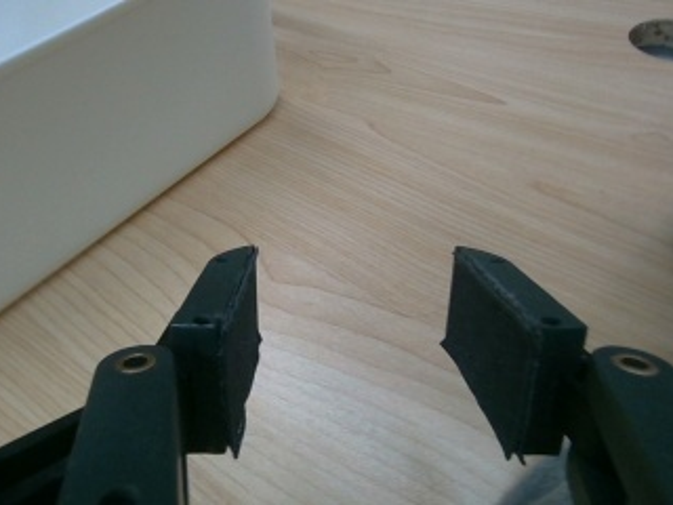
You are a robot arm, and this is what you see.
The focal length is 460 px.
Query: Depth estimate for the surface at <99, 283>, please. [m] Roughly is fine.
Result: ~0.20 metres
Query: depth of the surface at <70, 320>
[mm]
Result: ~188 millimetres
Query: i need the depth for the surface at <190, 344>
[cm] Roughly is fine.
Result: ~7 centimetres
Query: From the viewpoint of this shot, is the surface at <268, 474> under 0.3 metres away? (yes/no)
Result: yes
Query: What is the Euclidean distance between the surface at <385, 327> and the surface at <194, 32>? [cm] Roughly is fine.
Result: ~15 centimetres
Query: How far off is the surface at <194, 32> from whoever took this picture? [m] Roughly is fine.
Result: ~0.20 metres
